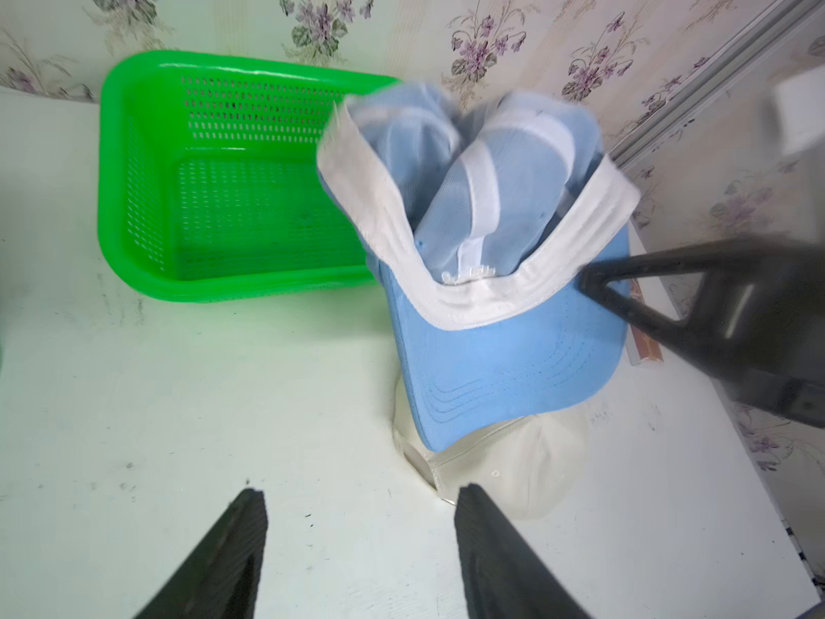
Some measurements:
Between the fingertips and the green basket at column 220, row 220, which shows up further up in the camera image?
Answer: The green basket at column 220, row 220
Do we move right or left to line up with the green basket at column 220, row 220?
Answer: Left
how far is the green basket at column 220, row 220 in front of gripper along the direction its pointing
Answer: 34.7 centimeters
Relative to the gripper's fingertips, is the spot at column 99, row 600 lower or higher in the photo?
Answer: Lower
